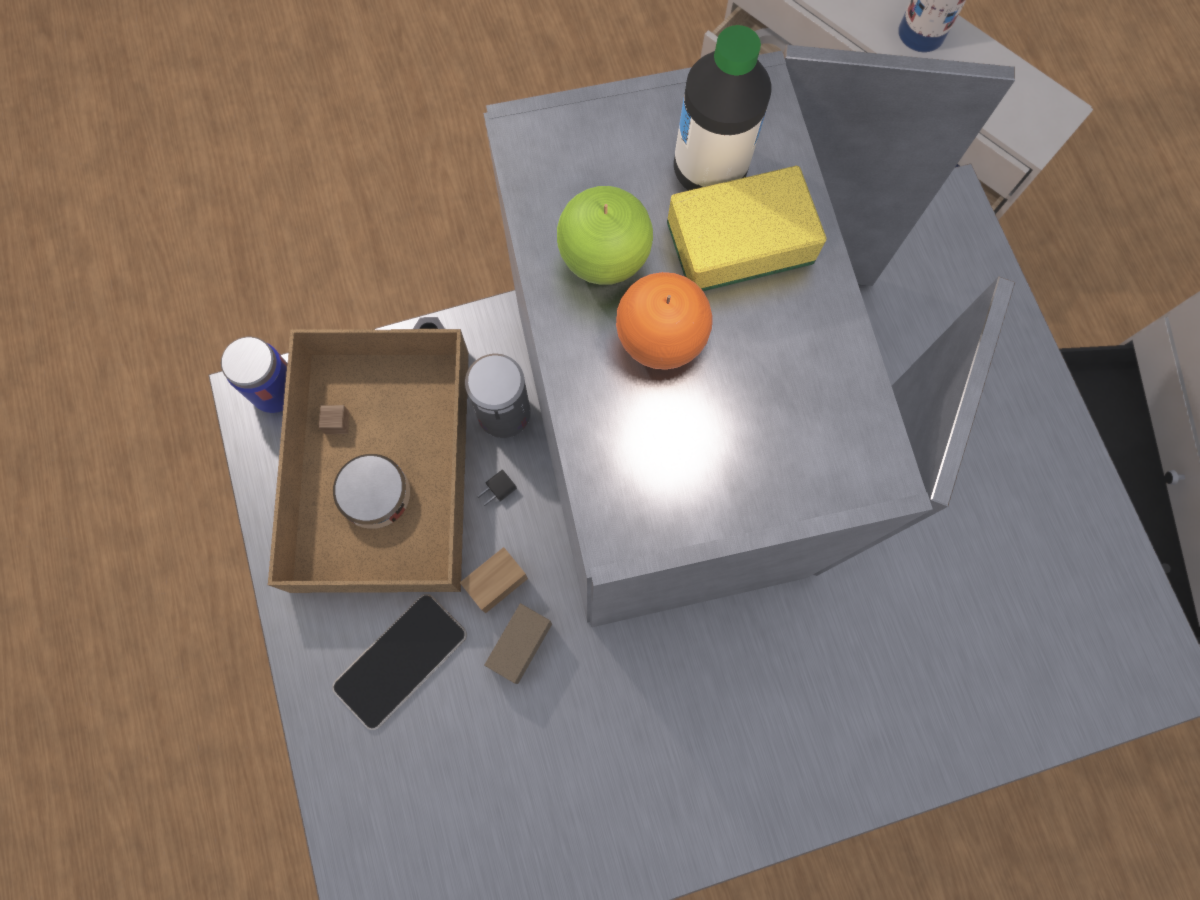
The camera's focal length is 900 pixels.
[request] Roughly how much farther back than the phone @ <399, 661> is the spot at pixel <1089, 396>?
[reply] 0.886 metres
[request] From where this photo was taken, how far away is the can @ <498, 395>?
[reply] 0.994 metres
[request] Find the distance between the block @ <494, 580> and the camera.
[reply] 1.018 metres
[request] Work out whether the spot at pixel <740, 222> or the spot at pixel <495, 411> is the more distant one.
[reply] The spot at pixel <495, 411>
